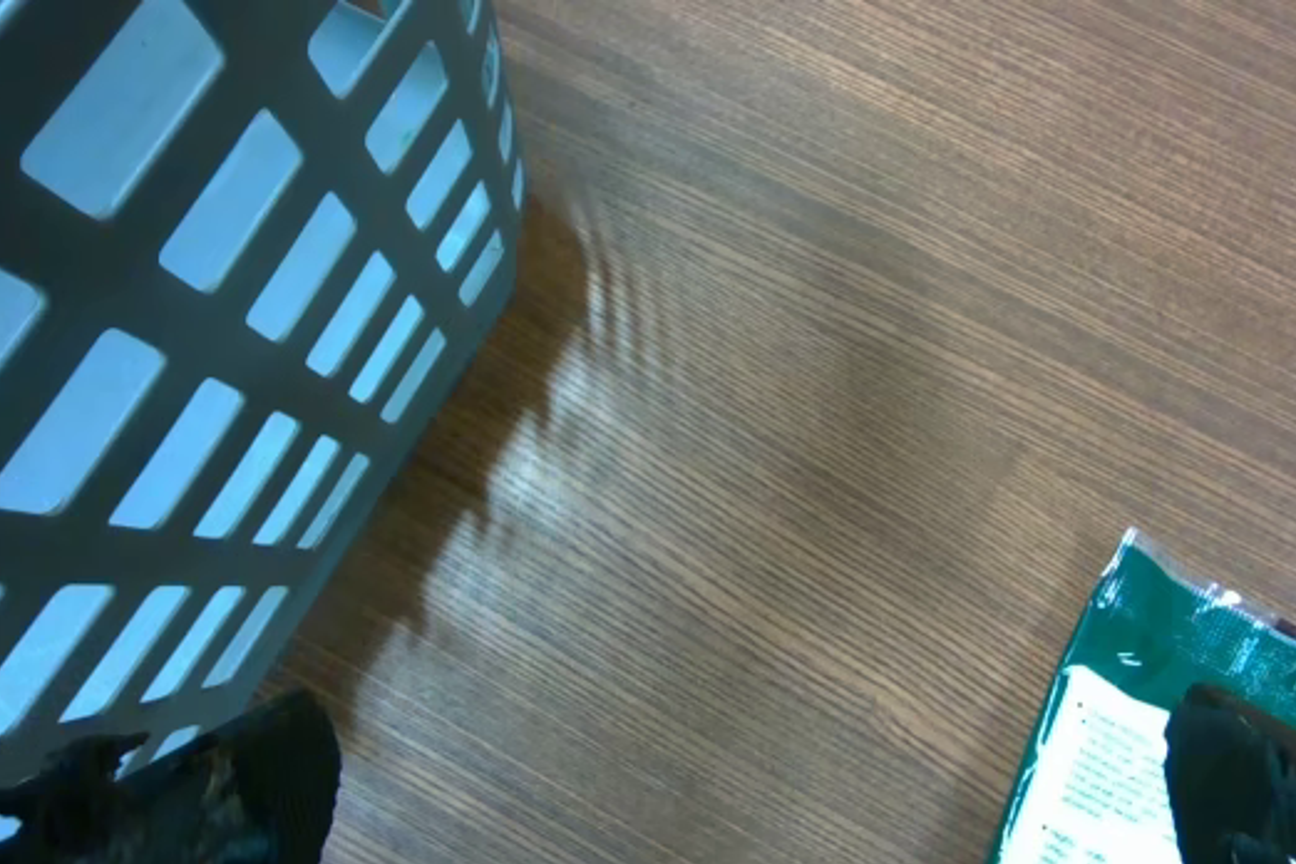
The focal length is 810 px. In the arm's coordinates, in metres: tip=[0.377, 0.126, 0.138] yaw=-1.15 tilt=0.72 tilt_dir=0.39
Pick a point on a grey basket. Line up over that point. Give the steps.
Grey basket: at (244, 170)
Spot straight below the gripper: (738, 692)
Offset right in the image ≈ -0.075 m
Offset up in the image ≈ 0.077 m
Image right, in the arm's axes = (cos(yaw), sin(yaw)) = (cos(-1.15), sin(-1.15)) = (0.408, -0.913)
Image up, in the arm's axes = (-sin(yaw), cos(yaw)) = (0.913, 0.408)
Move = offset right × image right + offset up × image up = -0.075 × (0.408, -0.913) + 0.077 × (0.913, 0.408) = (0.040, 0.100) m
Goal = tip + move = (0.377, 0.126) + (0.040, 0.100) = (0.417, 0.226) m
Distance to move = √(0.040² + 0.100²) = 0.108 m
Lined up before moving (within 0.02 m)? 0.108 ≥ 0.02, so no
